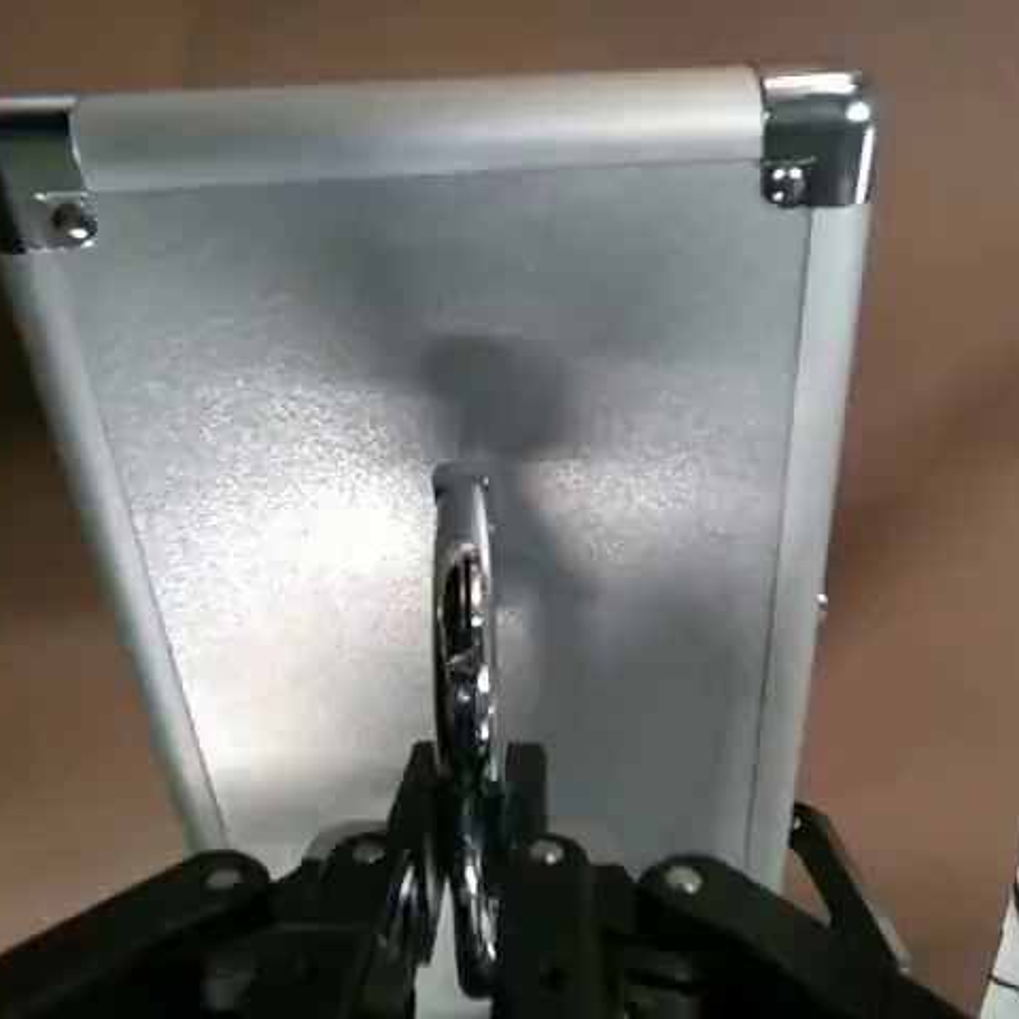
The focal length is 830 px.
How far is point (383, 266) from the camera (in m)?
0.145
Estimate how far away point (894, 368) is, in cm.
36.2
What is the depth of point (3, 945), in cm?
40.6
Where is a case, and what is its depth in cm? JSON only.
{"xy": [294, 298], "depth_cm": 14.5}
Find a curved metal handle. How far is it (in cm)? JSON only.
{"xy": [463, 563], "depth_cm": 12.7}
